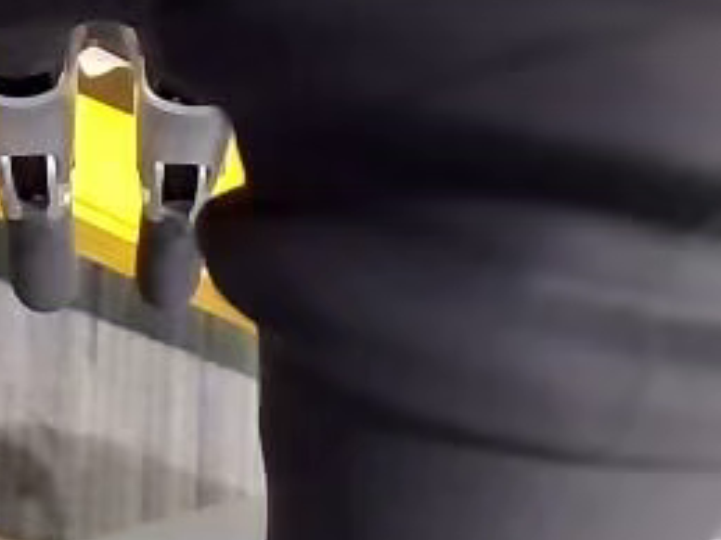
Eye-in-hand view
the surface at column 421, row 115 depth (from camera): 5.6 cm
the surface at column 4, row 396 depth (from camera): 68.1 cm
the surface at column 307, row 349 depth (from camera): 6.4 cm
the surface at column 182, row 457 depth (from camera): 81.9 cm
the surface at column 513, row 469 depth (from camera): 6.2 cm
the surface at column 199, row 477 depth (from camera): 83.0 cm
